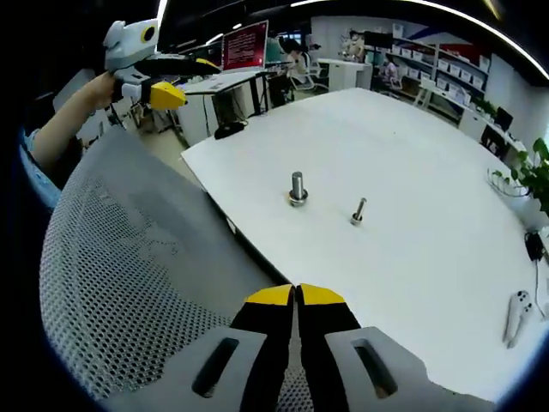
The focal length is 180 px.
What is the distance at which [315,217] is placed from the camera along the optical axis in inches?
12.93

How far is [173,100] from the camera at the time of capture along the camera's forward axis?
14.5 centimetres

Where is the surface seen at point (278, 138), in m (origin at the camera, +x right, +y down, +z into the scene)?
(-0.028, -0.204, 0.534)

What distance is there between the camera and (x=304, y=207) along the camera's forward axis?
0.346 meters

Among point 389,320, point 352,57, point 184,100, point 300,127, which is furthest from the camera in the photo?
point 352,57

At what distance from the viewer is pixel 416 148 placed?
0.475 metres

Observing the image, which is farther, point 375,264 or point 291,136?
point 291,136

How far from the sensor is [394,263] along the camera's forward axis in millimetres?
252

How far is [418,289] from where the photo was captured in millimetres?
213

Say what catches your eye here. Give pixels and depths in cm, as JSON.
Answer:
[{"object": "washer", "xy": [298, 201], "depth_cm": 33.9}]

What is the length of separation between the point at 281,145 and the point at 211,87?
0.422 meters

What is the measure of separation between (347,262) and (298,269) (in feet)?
0.260

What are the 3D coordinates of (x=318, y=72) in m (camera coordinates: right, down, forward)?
(0.670, -2.826, 3.085)

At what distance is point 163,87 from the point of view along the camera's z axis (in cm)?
13.3

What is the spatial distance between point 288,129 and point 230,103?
1964 mm

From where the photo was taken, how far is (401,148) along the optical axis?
18.76 inches

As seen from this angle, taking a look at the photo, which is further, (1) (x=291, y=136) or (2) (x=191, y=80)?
(2) (x=191, y=80)

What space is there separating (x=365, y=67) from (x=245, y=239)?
4.213 meters
